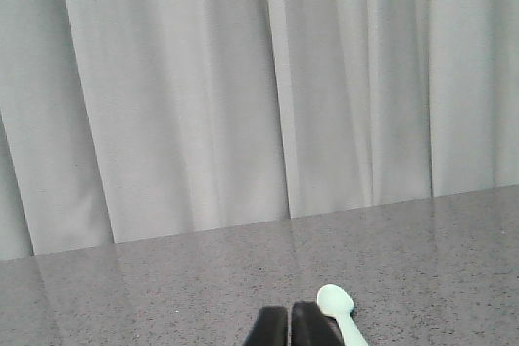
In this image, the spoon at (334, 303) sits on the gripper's right.
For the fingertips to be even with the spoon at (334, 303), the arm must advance 268 millimeters.
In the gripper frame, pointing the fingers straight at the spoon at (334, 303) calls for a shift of 47 millimeters right and 159 millimeters down.
